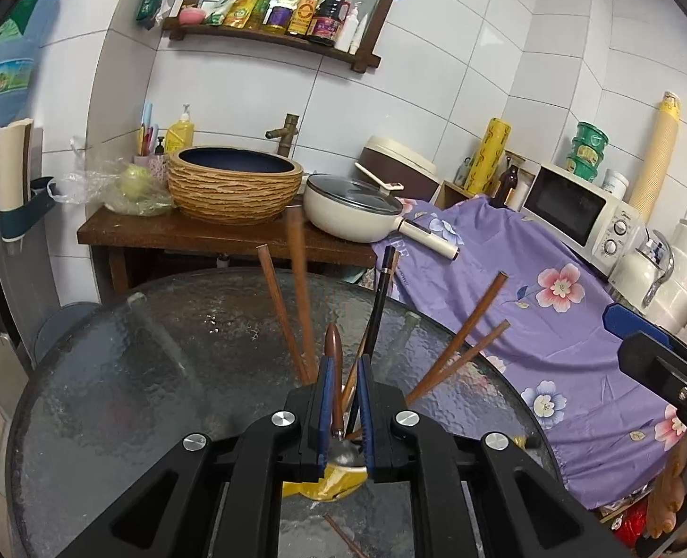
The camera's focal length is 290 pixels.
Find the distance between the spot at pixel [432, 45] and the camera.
85.3 cm
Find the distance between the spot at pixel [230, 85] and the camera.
77.6 cm
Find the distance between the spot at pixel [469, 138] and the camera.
114.8 cm
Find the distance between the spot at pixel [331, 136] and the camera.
99.8 cm
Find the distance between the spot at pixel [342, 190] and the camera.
75.0 cm
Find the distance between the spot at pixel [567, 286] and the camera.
67.6 cm
